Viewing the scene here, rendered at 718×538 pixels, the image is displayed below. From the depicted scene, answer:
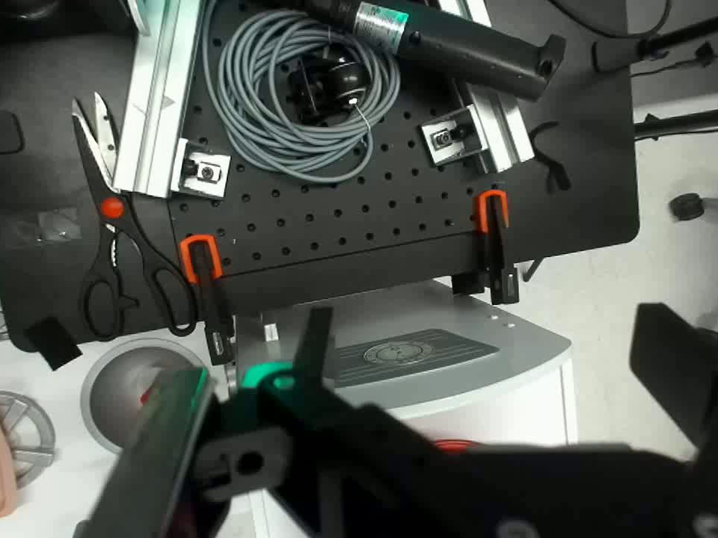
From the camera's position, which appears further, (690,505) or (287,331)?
(287,331)

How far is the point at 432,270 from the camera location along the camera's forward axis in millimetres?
521

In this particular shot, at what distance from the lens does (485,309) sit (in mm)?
538

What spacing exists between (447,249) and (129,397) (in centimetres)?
49.7

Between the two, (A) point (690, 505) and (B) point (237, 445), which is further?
(B) point (237, 445)

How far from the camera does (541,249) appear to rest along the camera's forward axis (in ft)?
1.78

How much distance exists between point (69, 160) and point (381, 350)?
29.3 cm

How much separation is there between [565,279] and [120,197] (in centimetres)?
113.2

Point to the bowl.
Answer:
(455,447)

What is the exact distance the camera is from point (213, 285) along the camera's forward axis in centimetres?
46.8

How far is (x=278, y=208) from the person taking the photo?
47.6 cm

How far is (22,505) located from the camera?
71.2cm

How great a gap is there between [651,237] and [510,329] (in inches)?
43.70

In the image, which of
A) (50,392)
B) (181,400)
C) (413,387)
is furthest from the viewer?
(50,392)

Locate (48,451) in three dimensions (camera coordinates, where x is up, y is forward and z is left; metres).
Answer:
(-0.229, 0.706, 0.386)

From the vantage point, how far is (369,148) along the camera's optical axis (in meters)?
0.47

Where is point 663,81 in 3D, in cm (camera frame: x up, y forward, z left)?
(45.2, 128.1, -72.9)

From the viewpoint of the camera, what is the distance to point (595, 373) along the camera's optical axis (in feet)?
4.56
